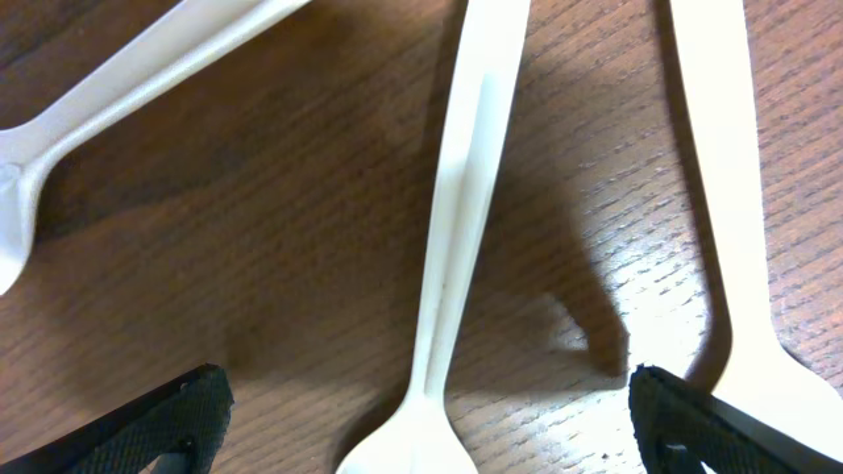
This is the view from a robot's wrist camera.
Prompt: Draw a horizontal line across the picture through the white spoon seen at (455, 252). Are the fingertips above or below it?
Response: Below

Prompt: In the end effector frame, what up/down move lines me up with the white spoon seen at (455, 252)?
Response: 2.9cm up

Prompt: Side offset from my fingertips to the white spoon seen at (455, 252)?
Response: 0.7cm right

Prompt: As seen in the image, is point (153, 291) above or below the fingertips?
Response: Above

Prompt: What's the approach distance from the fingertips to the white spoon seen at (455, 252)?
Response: Approx. 1.0cm

